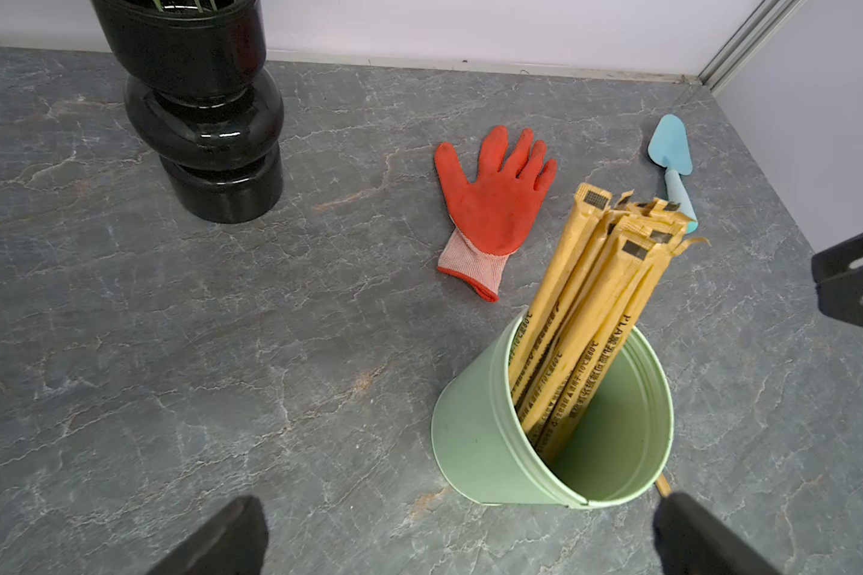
L/R of the black ribbed vase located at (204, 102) w.r.t. gripper	Left.
jaw tips to the black ribbed vase forward along the gripper's pointing direction	23 centimeters.
